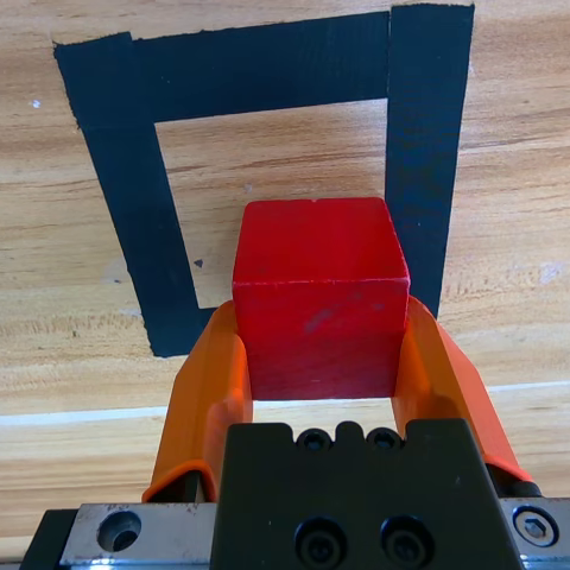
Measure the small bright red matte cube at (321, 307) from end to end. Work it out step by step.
Real size ≈ 5.4 cm
Edge pixels: (318, 200), (324, 398)
Size in the image = √((324 − 318)² + (398 − 200)²) = 198 px
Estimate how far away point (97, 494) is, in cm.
22.1
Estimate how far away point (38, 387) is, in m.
0.18
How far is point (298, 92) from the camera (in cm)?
12.0
